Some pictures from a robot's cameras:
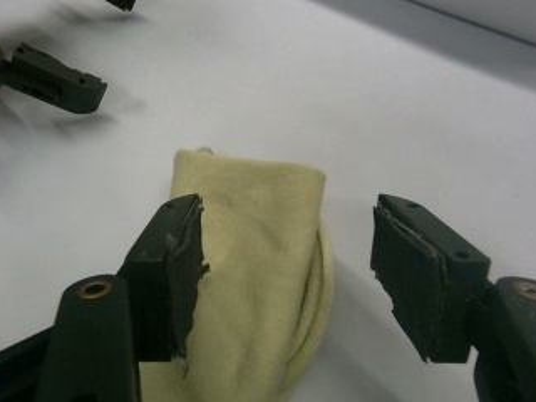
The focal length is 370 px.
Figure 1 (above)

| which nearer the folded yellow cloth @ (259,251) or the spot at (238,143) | The folded yellow cloth @ (259,251) |
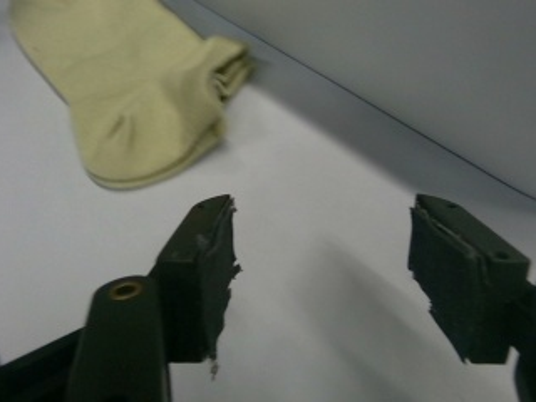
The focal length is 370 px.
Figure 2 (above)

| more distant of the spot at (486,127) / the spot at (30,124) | The spot at (30,124) |
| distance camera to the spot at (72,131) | 7.4 inches |
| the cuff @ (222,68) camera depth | 7.3 inches |
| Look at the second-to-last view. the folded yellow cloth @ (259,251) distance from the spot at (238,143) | 3.1 inches |
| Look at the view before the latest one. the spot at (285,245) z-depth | 4.6 inches |
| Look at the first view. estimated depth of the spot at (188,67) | 8.1 inches |
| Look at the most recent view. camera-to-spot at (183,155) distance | 6.6 inches |
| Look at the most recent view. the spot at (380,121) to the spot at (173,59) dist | 4.7 inches |
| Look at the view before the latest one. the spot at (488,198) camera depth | 5.5 inches |
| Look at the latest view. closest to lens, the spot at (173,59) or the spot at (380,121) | The spot at (380,121) |
